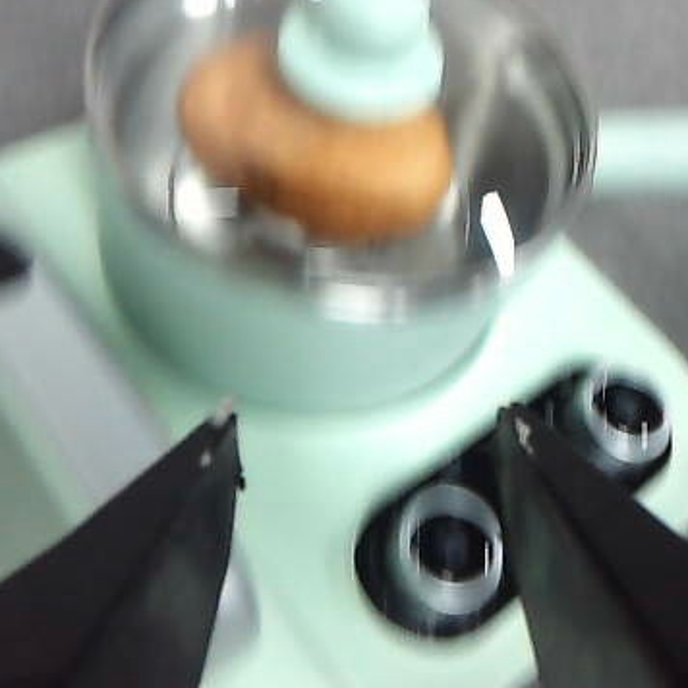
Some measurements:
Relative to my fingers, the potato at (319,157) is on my left.
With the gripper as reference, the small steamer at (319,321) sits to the left.
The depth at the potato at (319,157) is 27.0 centimeters.
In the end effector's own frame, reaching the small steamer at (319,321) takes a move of 1.4 centimeters to the left, 3.6 centimeters down and 9.8 centimeters forward.
